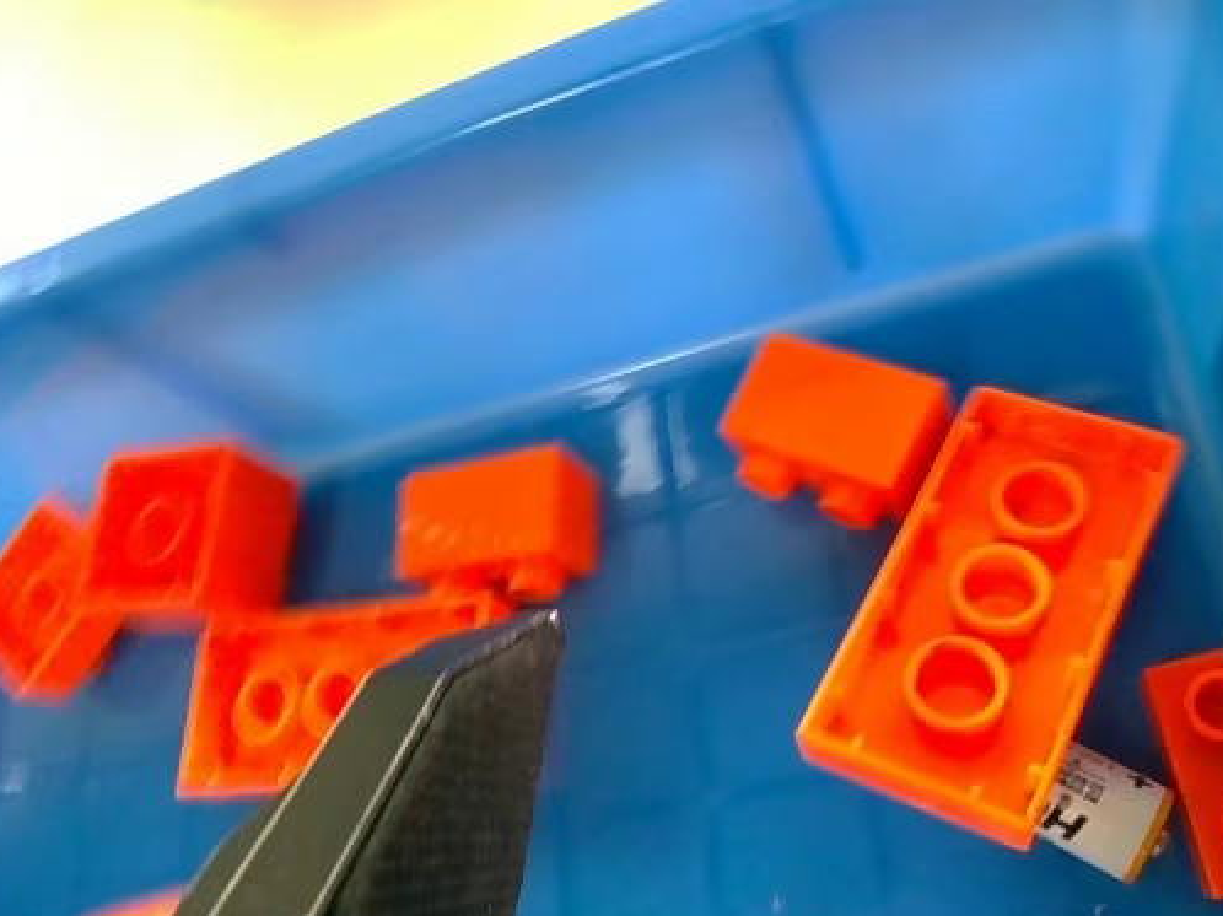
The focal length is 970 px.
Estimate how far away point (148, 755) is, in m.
0.189
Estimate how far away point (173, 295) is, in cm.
15.7
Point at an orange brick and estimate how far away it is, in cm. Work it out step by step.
Pixel: (826, 418)
Endpoints: (812, 486), (857, 356)
Size in the image = sqrt((857 - 812)^2 + (486 - 356)^2) = 138 px
Real size: about 2.2 cm
Distance from the camera = focal length * real size / size in the image = 970 * 2.2 / 138 = 15.5 cm
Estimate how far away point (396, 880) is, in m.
0.064
